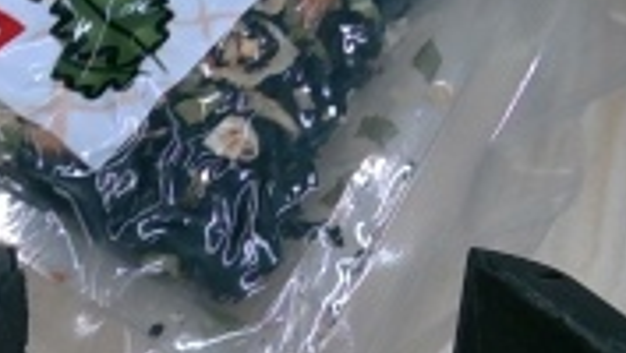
Is pixel (x=104, y=270) set back farther from the camera than pixel (x=185, y=19)? Yes or no?
=> no
How far back from pixel (x=270, y=270) is pixel (x=581, y=270) along the optical axis?
=> 30 mm
What's the as-the-crow-flies distance from pixel (x=394, y=291) to the food bag near (x=100, y=26)?
=> 86 mm
Estimate the camera's range to the food bag near (x=100, y=26).
=> 166 mm
